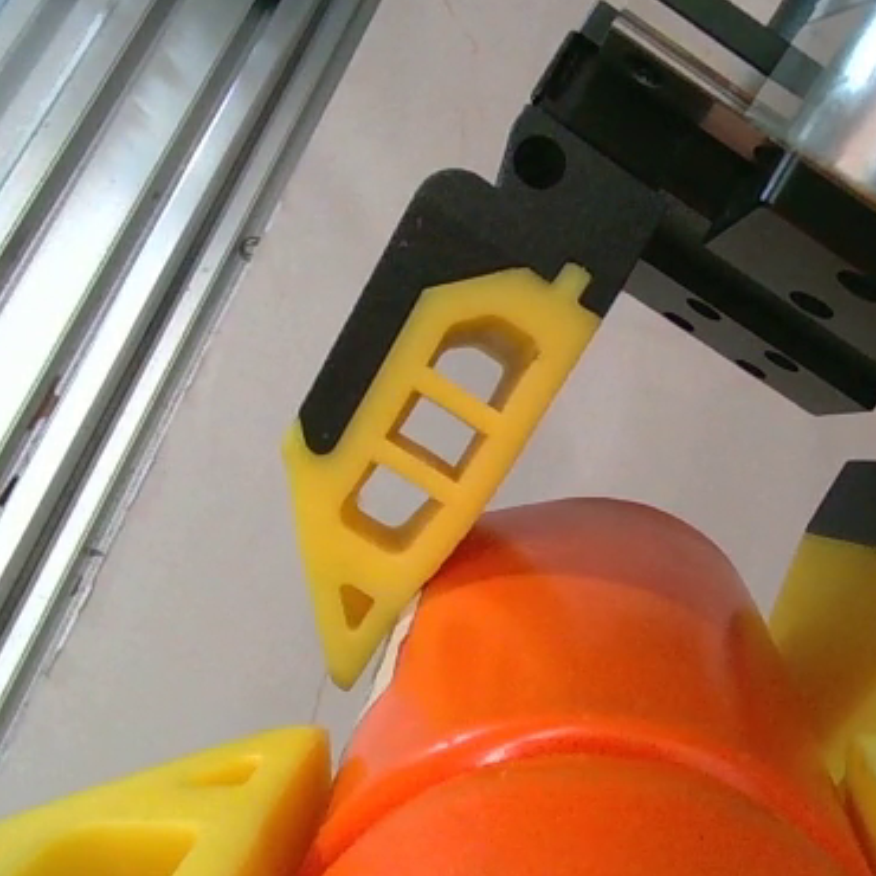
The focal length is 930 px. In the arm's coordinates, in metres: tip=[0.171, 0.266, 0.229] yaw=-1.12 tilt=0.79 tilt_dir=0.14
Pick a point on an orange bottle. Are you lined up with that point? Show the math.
Orange bottle: pixel (588, 813)
Where the gripper would land if lowered vertically: (588, 777)
Offset right in the image ≈ -0.008 m
Offset up in the image ≈ -0.001 m
Image right, in the arm's axes = (cos(yaw), sin(yaw)) = (cos(-1.12), sin(-1.12)) = (0.436, -0.900)
Image up, in the arm's axes = (-sin(yaw), cos(yaw)) = (0.900, 0.436)
Move = offset right × image right + offset up × image up = -0.008 × (0.436, -0.900) + (-0.001) × (0.900, 0.436) = (-0.004, 0.007) m
New position = tip + move = (0.171, 0.266) + (-0.004, 0.007) = (0.167, 0.273) m
Length of the move = √((-0.004)² + 0.007²) = 0.008 m
Lined up (within 0.02 m)? 0.008 < 0.02, so yes
